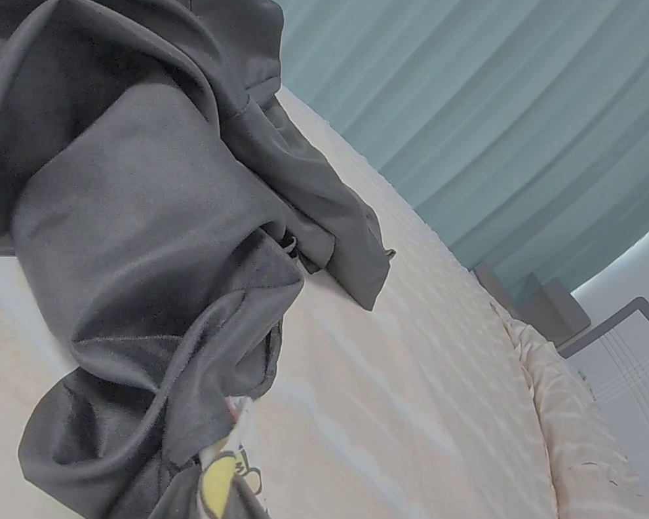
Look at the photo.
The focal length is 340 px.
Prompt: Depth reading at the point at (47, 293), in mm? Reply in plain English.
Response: The point at (47, 293) appears at a camera distance of 88 millimetres.

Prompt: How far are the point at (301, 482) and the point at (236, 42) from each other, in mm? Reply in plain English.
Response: The distance from the point at (301, 482) to the point at (236, 42) is 259 millimetres.

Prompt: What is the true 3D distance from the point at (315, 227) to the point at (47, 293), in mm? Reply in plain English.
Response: The point at (315, 227) and the point at (47, 293) are 162 millimetres apart.

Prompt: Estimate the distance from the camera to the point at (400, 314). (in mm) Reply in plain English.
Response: The camera depth at the point at (400, 314) is 364 millimetres.

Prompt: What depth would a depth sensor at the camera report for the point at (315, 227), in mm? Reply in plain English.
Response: From the lens, the point at (315, 227) is about 222 millimetres away.

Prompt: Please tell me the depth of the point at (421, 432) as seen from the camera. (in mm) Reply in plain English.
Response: In camera coordinates, the point at (421, 432) has a depth of 248 millimetres.

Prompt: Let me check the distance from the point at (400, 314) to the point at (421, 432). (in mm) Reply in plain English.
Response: Between the point at (400, 314) and the point at (421, 432), the distance is 137 millimetres.

